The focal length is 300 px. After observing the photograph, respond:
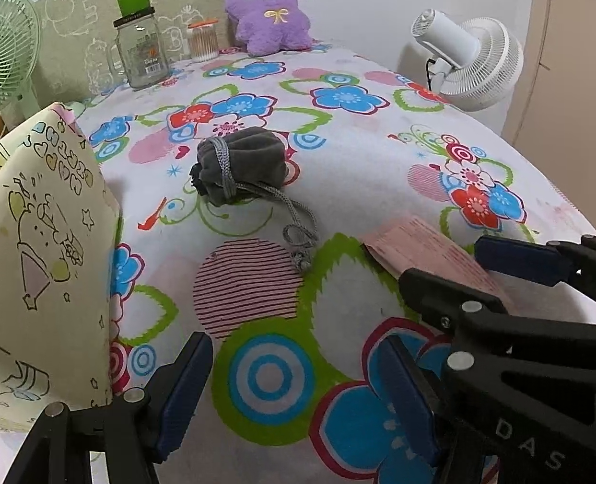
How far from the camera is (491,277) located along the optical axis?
0.458ft

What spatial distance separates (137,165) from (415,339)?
255 mm

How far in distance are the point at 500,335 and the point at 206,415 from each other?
0.374 feet

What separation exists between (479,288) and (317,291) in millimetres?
84

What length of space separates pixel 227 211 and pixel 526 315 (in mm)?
190

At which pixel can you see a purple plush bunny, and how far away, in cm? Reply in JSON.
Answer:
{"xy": [267, 13], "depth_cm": 40.0}

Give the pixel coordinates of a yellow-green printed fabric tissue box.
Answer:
(15,261)

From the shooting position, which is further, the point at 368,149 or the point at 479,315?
the point at 368,149

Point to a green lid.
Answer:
(134, 0)

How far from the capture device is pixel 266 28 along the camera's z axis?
1.338 feet

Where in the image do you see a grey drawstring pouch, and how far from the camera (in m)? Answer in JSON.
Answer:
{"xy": [241, 162], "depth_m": 0.163}

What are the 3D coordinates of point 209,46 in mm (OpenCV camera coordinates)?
(-164, -373, 450)

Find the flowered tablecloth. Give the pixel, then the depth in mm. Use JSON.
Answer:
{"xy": [337, 193], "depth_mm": 187}

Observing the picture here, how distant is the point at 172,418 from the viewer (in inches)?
2.70

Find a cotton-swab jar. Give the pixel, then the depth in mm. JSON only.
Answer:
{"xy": [203, 37], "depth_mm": 428}

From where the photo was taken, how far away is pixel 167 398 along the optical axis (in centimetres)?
7.1

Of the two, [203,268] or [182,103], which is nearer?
[203,268]

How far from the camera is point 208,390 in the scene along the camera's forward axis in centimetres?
11.2

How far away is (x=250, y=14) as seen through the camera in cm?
40.2

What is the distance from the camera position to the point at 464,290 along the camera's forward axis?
0.302 feet

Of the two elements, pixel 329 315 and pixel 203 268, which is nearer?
pixel 329 315

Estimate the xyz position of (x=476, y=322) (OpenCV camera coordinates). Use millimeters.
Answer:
(53, 23, 73)

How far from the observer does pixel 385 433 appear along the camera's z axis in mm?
97
